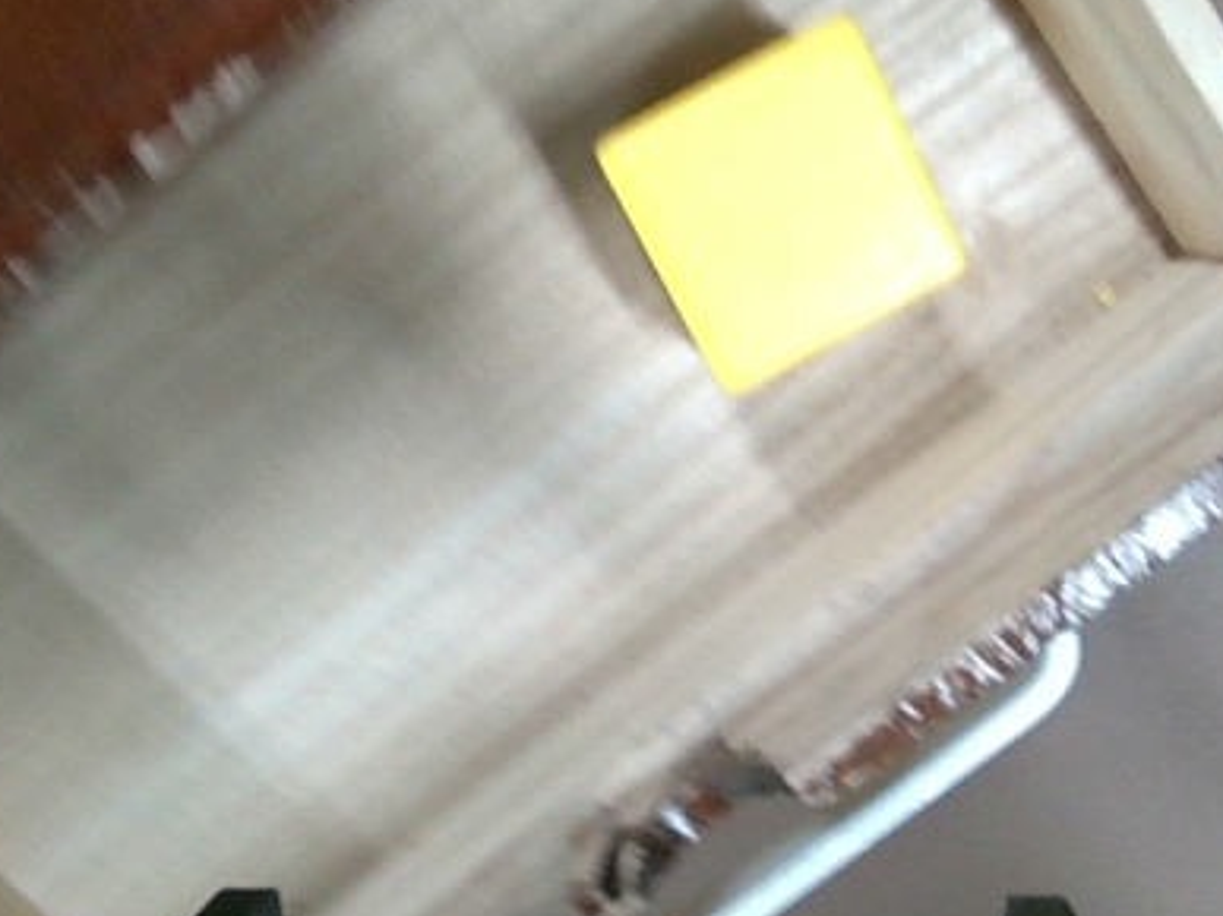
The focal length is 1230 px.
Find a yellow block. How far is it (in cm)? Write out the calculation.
Pixel: (778, 197)
Opposite edges: (716, 73), (855, 328)
Size in the image = √((855 − 716)² + (328 − 73)²) = 290 px
True size ≈ 5.0 cm
Depth = focal length × true size ÷ size in the image = 1230 × 5.0 ÷ 290 = 21.2 cm
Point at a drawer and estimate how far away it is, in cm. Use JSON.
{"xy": [342, 554], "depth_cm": 26.9}
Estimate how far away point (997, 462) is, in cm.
24.4
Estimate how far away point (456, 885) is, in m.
0.255
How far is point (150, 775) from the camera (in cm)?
27.6
